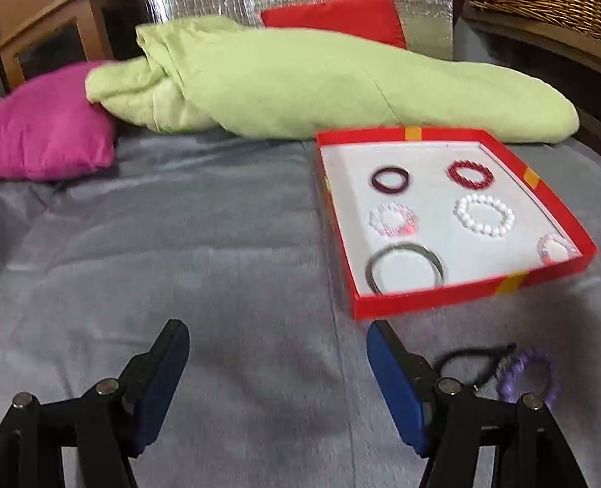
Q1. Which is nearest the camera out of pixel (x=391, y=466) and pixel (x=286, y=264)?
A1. pixel (x=391, y=466)

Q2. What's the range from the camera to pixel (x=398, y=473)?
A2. approx. 0.144 m

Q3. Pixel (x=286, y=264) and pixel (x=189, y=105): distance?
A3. approx. 0.292 m

